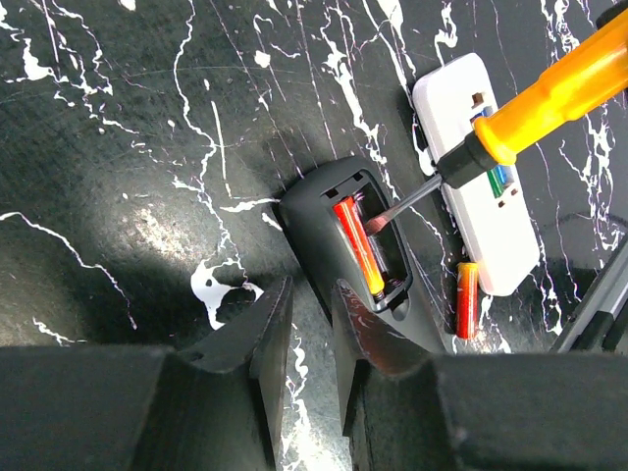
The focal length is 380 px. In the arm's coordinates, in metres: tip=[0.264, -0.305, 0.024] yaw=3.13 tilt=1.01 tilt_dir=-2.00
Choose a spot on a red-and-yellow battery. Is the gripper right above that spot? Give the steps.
Red-and-yellow battery: at (345, 211)
Going straight down, the gripper lands at: (291, 285)
Offset right in the picture ≈ 0.013 m
Offset up in the picture ≈ 0.030 m
Picture right, in the arm's axes = (cos(yaw), sin(yaw)) = (cos(3.13), sin(3.13)) = (-1.000, 0.012)
Picture up, in the arm's axes = (-sin(yaw), cos(yaw)) = (-0.012, -1.000)
Move = offset right * picture right + offset up * picture up = 0.013 * (-1.000, 0.012) + 0.030 * (-0.012, -1.000) = (-0.013, -0.030) m
Goal = tip + move = (0.264, -0.305) + (-0.013, -0.030) = (0.251, -0.335) m
Length of the move = sqrt((-0.013)^2 + (-0.030)^2) = 0.033 m
Lined up (within 0.02 m)? 0.033 >= 0.02, so no
